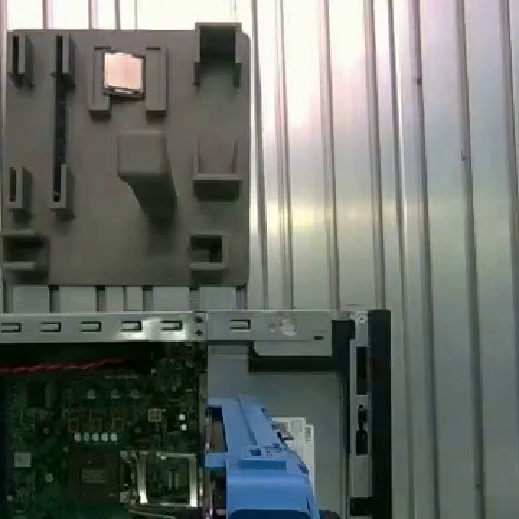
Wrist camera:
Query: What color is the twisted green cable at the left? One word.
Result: Red
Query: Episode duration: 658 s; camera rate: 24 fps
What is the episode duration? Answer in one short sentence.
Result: The episode duration is 658 s.
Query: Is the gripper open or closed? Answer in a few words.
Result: Can't tell, no gripper visible.
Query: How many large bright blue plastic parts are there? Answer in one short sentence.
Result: There is one large bright blue plastic part.
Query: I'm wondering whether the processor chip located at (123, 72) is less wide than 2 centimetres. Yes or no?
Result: no
